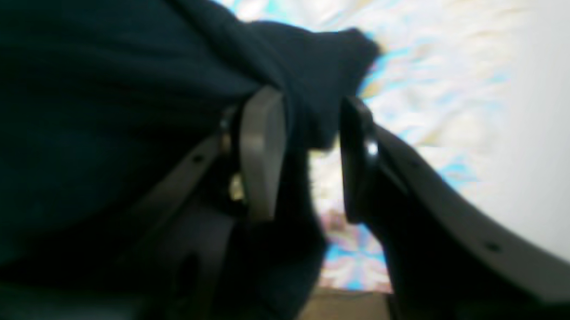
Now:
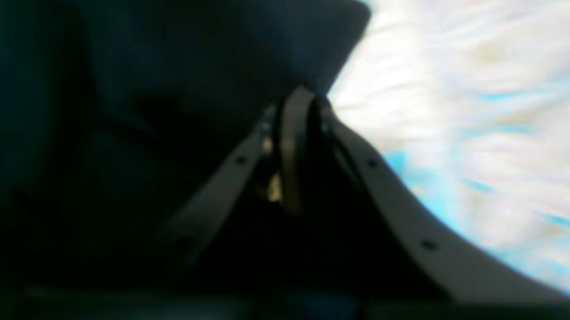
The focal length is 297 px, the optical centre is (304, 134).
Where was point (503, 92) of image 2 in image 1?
out of view
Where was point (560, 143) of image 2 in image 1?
out of view
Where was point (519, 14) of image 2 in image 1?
out of view
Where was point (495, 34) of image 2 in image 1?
out of view
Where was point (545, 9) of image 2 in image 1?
out of view
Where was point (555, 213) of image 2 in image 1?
out of view
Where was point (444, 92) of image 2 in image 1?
out of view
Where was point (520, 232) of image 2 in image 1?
[326, 2]
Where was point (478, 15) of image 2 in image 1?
out of view
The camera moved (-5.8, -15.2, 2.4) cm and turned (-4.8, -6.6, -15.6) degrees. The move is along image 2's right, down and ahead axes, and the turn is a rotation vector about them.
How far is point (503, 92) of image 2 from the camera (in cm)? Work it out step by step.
In image 1: out of view, so can't triangulate
Depth by eye ≈ 15.3 cm
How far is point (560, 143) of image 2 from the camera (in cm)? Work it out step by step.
In image 1: out of view, so can't triangulate
Depth by eye ≈ 15.9 cm
